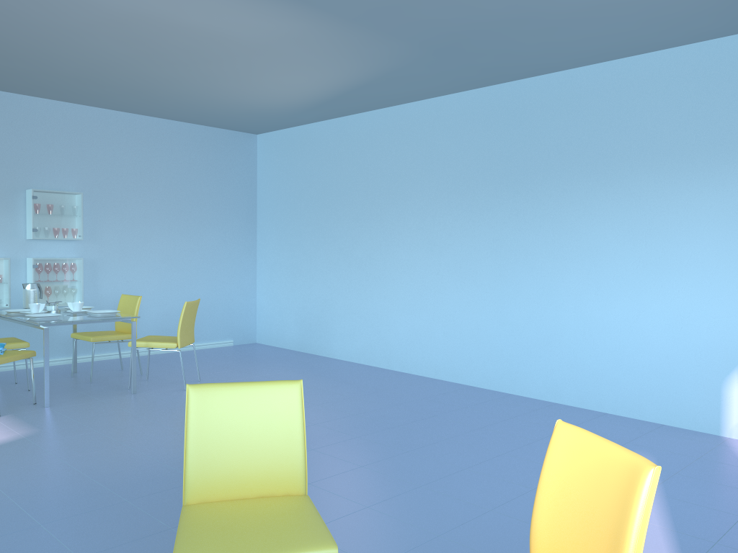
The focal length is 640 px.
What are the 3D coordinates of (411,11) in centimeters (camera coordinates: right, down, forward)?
(25, -154, 372)

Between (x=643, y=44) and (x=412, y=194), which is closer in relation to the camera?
(x=643, y=44)

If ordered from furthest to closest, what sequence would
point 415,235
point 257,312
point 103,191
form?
1. point 257,312
2. point 103,191
3. point 415,235

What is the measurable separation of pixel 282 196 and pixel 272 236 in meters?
0.50

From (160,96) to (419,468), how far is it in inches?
167

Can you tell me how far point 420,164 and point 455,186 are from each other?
0.48 m

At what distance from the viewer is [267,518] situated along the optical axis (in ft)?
5.61

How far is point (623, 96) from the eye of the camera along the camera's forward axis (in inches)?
178

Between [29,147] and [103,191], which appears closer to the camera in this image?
[29,147]

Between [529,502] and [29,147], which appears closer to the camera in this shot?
[529,502]

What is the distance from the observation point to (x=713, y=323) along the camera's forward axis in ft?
12.9

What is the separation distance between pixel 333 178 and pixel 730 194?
3.74m

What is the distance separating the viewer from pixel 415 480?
3.07 meters

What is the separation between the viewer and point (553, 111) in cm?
489

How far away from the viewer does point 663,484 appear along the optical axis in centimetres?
305

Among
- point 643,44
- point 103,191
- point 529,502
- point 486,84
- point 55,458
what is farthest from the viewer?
point 103,191

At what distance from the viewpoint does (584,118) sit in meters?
4.71

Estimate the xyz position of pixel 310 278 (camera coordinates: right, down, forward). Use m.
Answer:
(-0.63, 0.02, 6.90)

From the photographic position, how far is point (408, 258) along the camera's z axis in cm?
582

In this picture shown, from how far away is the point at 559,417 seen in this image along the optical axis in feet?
14.1

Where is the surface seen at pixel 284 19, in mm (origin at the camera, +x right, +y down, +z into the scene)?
(-511, -1555, 3858)

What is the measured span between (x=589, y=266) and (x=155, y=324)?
4483mm

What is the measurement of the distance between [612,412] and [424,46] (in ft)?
9.25
